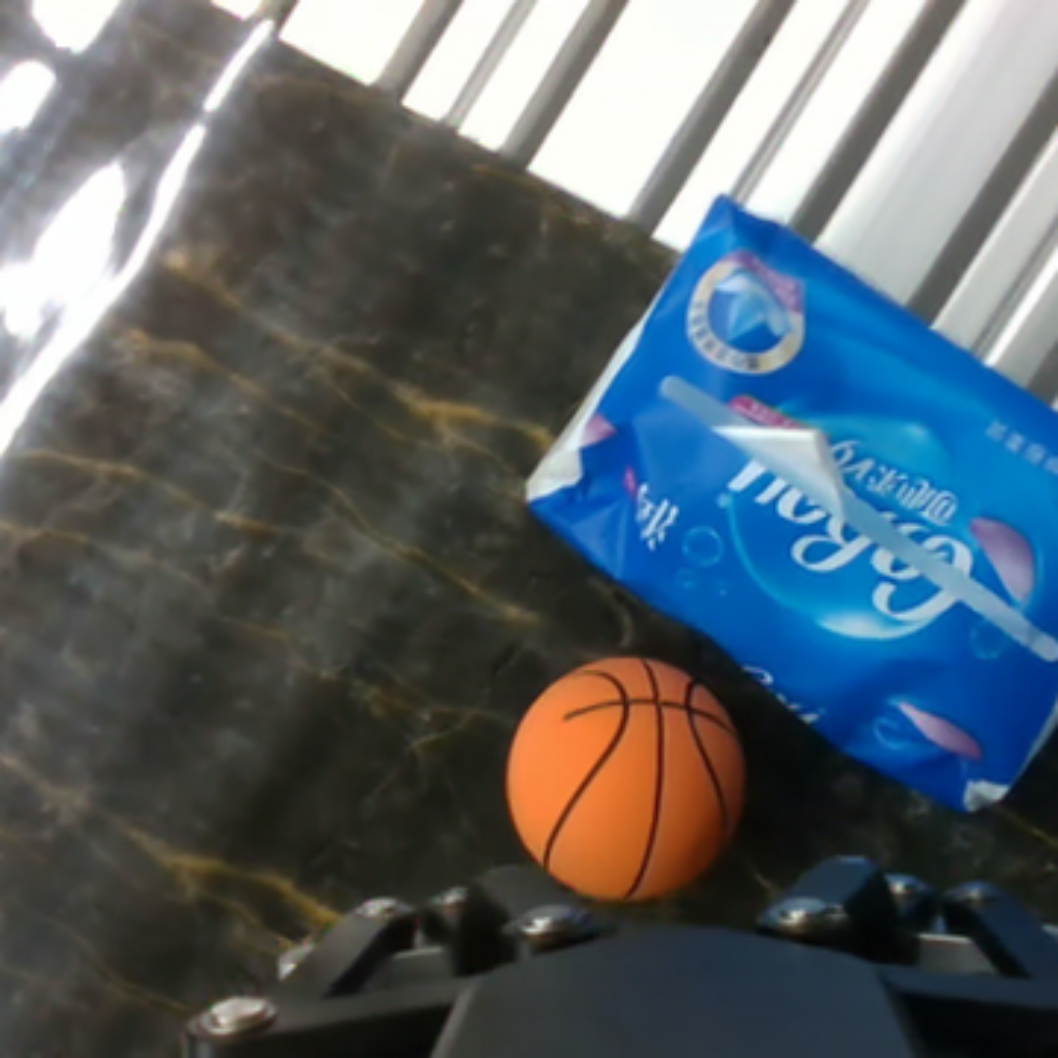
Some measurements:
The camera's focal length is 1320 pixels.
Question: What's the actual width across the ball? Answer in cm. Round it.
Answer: 6

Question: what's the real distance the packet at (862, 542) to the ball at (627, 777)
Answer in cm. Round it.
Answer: 8

